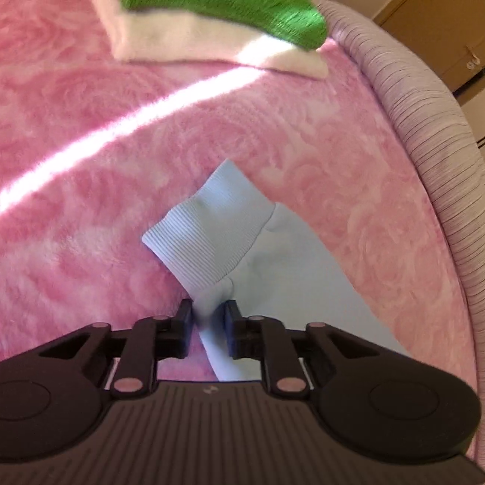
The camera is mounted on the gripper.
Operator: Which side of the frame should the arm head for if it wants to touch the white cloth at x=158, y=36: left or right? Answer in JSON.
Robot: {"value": "left"}
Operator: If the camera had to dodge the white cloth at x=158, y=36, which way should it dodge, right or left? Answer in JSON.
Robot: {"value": "right"}
